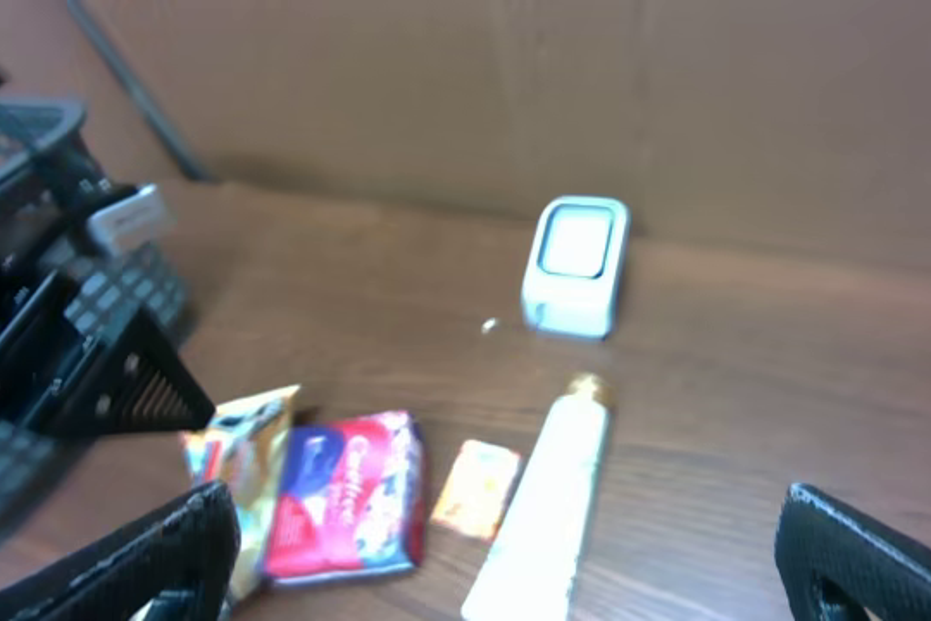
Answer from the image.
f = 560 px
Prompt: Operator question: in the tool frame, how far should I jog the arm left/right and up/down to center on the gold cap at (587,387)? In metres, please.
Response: It's 0.072 m right and 0.202 m down in the gripper's frame.

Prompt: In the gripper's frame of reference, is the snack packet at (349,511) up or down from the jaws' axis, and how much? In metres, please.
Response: It's 0.264 m down in the gripper's frame.

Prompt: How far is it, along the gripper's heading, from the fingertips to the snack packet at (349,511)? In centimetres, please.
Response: Roughly 26.7 cm.

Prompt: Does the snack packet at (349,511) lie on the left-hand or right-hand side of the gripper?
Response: Left.

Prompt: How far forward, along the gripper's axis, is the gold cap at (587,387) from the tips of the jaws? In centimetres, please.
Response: About 35.5 cm.

